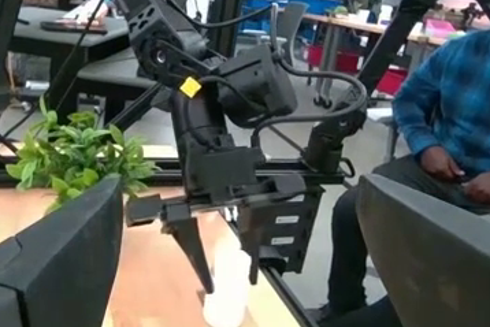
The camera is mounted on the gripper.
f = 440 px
1. Right or left: which direction should I push the plant at (73, 153) to widen its gap from the photo's centre line?
left
2. To tap the plant at (73, 153) on the edge farthest from the gripper, which edge should the gripper aim for, left or right as seen by the camera?
left
